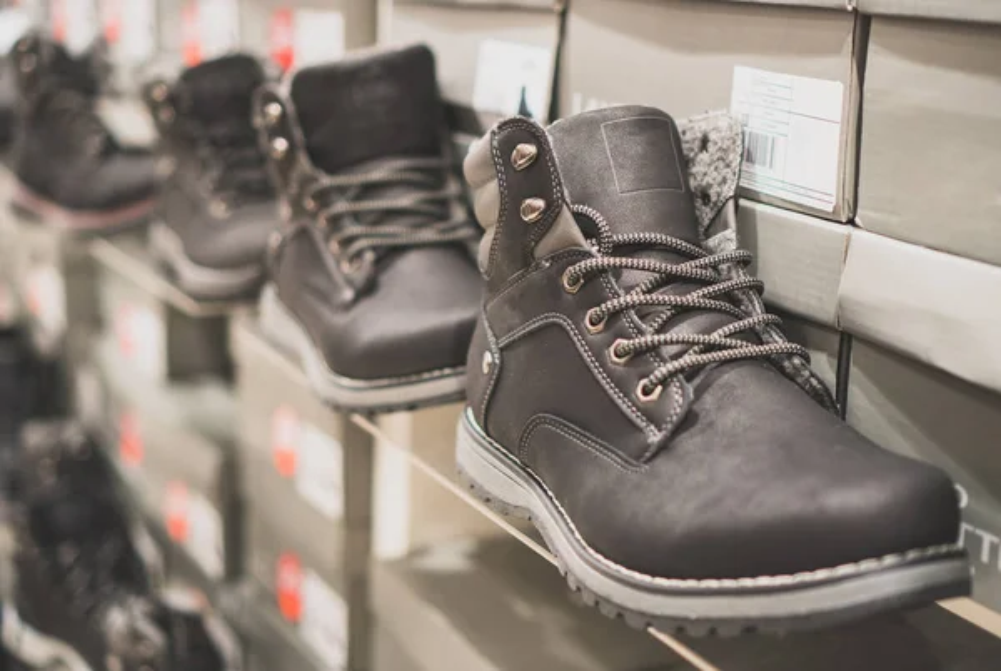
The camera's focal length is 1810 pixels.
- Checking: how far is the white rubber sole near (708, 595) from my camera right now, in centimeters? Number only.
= 81
